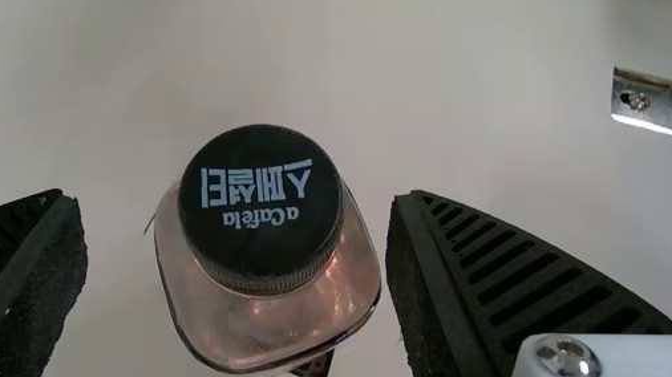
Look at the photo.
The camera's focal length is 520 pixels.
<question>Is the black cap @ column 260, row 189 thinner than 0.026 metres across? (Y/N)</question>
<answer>N</answer>
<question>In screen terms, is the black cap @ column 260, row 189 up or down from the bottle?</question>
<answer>up</answer>
